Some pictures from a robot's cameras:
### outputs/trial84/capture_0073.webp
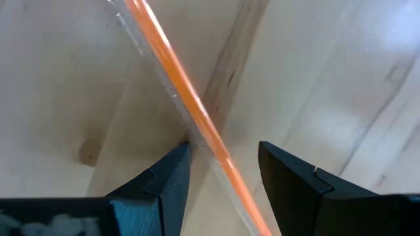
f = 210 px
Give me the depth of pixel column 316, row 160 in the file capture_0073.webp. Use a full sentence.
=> Seen from the camera, pixel column 316, row 160 in the file capture_0073.webp lies at a depth of 13.4 centimeters.
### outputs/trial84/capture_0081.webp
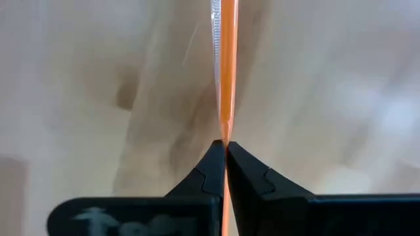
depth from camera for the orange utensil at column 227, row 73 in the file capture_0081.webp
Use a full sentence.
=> The distance between the lens and the orange utensil at column 227, row 73 in the file capture_0081.webp is 10.5 centimeters.
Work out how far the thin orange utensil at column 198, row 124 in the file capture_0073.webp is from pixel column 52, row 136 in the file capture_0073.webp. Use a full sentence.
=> From the thin orange utensil at column 198, row 124 in the file capture_0073.webp to pixel column 52, row 136 in the file capture_0073.webp it is 6.5 centimeters.
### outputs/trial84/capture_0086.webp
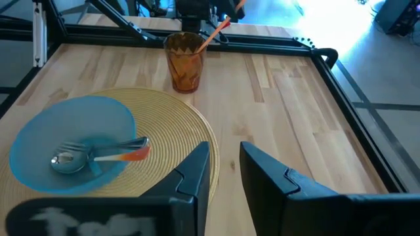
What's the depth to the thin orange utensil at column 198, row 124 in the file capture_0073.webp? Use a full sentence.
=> The thin orange utensil at column 198, row 124 in the file capture_0073.webp is at a depth of 10.7 centimeters.
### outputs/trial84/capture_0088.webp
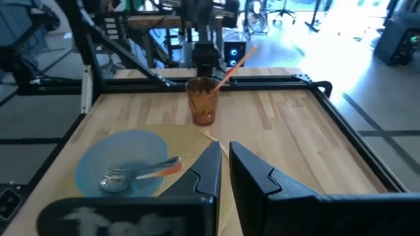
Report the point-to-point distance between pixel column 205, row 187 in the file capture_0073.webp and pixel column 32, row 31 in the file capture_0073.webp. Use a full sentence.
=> The vector from pixel column 205, row 187 in the file capture_0073.webp to pixel column 32, row 31 in the file capture_0073.webp has a length of 10.5 centimeters.
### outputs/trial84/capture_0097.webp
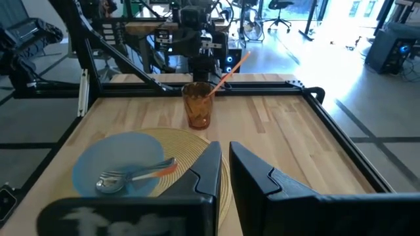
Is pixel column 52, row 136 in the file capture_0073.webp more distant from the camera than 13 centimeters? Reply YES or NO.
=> NO
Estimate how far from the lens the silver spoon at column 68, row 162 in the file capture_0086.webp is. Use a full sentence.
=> Judging by eye, the silver spoon at column 68, row 162 in the file capture_0086.webp is 34.0 centimeters from the camera.
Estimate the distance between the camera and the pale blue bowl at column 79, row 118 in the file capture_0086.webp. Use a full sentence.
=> The pale blue bowl at column 79, row 118 in the file capture_0086.webp has a depth from the camera of 37.1 centimeters.
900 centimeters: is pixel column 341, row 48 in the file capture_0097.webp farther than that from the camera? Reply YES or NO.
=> NO
